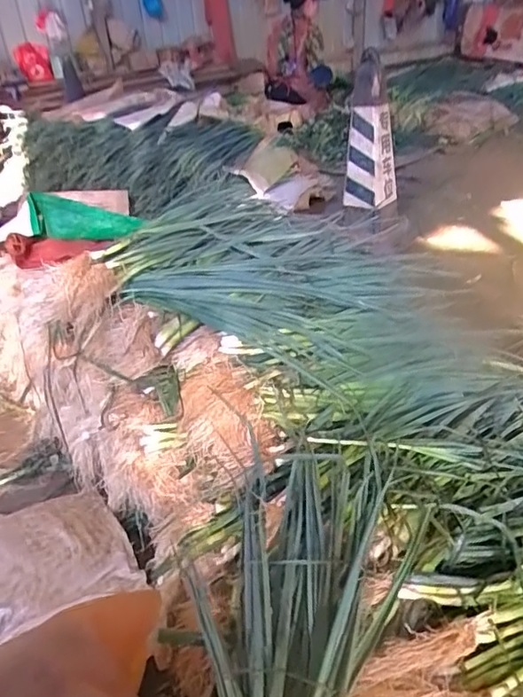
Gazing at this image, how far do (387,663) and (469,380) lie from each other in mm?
667

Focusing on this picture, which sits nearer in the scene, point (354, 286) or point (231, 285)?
point (231, 285)

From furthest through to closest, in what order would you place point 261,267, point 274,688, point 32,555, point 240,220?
point 240,220, point 261,267, point 32,555, point 274,688

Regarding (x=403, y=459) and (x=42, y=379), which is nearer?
(x=403, y=459)

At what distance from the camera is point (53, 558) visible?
37.27 inches

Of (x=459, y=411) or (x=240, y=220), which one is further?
(x=240, y=220)

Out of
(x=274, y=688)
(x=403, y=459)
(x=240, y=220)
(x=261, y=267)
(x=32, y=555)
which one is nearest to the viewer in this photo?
(x=274, y=688)

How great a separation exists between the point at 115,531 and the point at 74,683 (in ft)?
2.01

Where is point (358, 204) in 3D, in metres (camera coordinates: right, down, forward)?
(0.428, -0.636, 2.326)

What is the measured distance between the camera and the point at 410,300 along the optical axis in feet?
3.97

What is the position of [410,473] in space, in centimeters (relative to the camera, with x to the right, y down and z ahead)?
(22.8, 19.1, 80.4)

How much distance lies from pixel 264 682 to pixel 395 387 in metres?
0.62

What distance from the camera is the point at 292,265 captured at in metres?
1.14

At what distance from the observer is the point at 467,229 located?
2.31 m

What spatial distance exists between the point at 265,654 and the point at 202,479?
0.44m

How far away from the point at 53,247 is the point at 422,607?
4.131ft

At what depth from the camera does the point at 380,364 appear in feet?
3.41

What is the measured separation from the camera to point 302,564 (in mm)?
634

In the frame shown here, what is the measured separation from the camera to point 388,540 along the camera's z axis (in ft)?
2.31

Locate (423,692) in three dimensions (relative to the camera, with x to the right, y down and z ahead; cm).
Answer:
(16.6, 35.3, 54.2)

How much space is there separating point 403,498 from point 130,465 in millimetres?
452

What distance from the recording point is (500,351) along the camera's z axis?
47.89 inches

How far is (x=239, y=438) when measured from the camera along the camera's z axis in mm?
886
